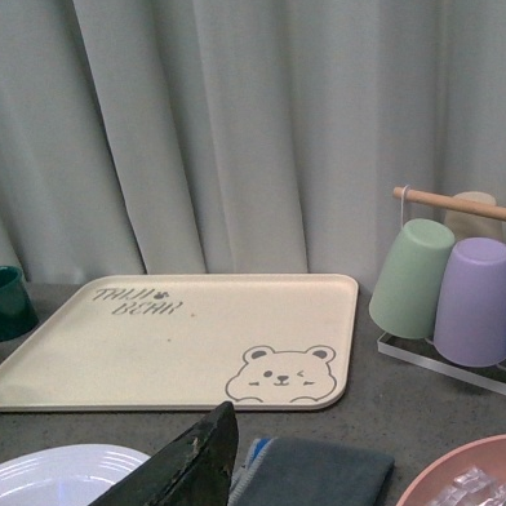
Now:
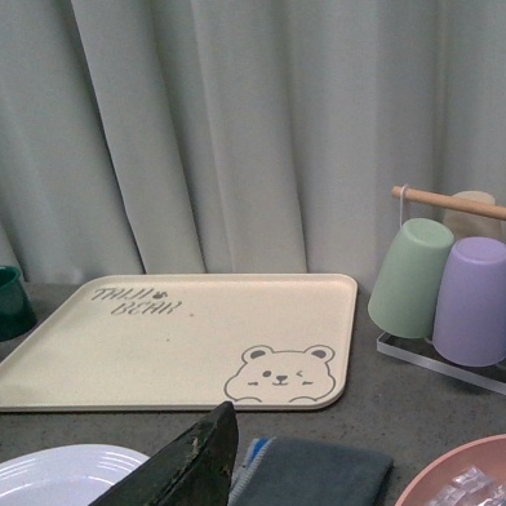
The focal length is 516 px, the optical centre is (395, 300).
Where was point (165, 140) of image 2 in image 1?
[167, 140]
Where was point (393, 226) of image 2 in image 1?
[393, 227]
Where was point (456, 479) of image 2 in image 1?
[457, 479]
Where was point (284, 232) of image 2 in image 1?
[285, 233]
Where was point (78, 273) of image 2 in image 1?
[79, 272]
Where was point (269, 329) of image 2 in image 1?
[270, 330]
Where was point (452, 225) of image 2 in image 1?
[453, 225]
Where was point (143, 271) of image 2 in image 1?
[145, 271]
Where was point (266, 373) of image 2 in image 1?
[267, 373]
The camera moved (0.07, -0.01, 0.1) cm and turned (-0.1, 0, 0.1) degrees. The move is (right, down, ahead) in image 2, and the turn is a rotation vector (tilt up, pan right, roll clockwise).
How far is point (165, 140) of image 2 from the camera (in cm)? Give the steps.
In image 1: (167, 140)
Lens distortion: small
Corrected for the turn = (167, 140) rotated by (0.1, 0, -0.1) degrees = (167, 139)
Disparity in x = 167 - 165 = 2 px, too small to triangulate
Depth by eye: about 60.9 cm
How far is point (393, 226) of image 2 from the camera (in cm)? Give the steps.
In image 1: (393, 227)
Lens distortion: small
Corrected for the turn = (393, 227) rotated by (0.1, 0, -0.1) degrees = (393, 226)
Disparity in x = 393 - 393 = 0 px, too small to triangulate
Depth by eye: about 64.6 cm
